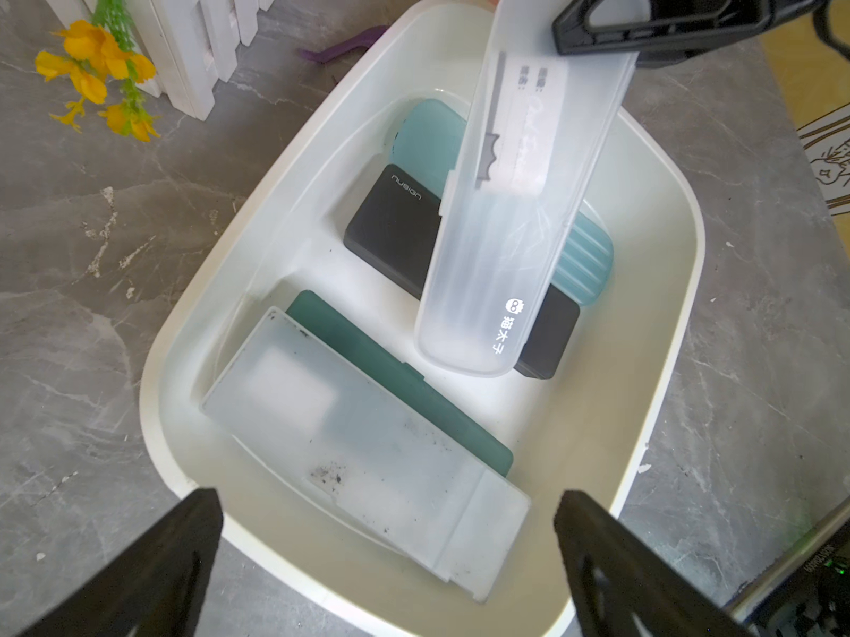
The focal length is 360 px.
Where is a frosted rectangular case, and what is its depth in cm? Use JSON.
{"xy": [331, 432], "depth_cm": 21.5}
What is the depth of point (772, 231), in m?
0.41
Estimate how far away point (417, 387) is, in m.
0.26
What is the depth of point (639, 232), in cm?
31.0
